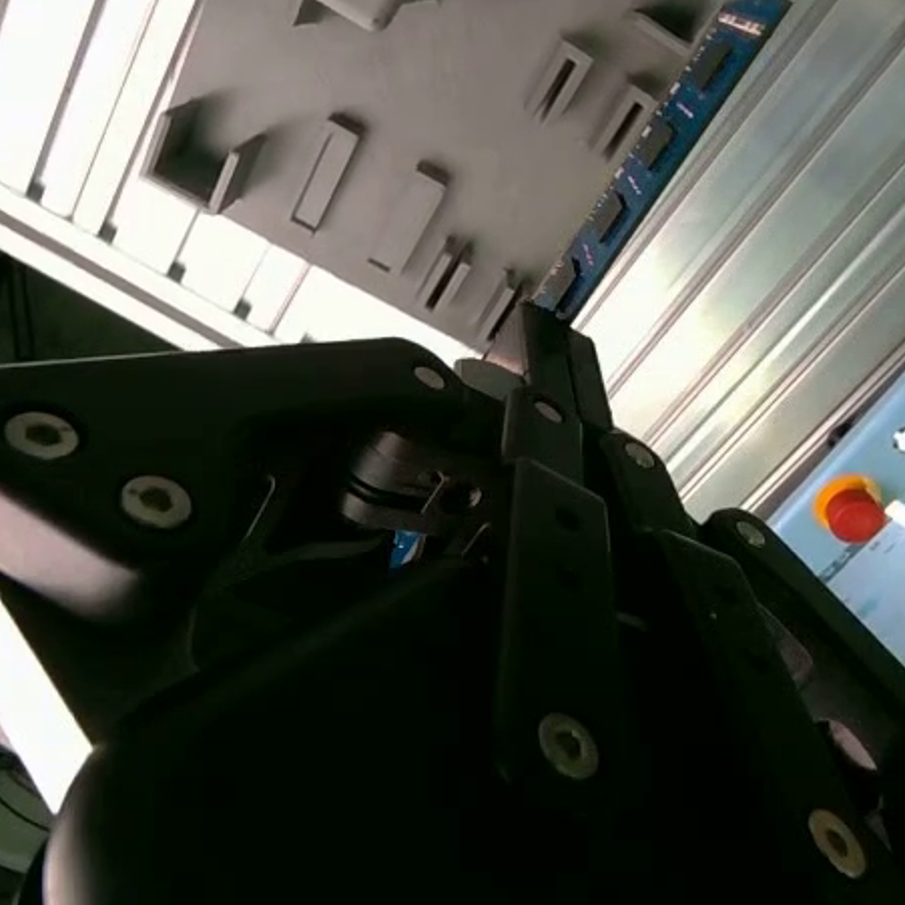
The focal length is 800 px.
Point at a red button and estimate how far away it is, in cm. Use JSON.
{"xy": [855, 514], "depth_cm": 42.9}
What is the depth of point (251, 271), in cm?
43.0
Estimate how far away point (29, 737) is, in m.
0.069
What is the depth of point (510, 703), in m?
0.067
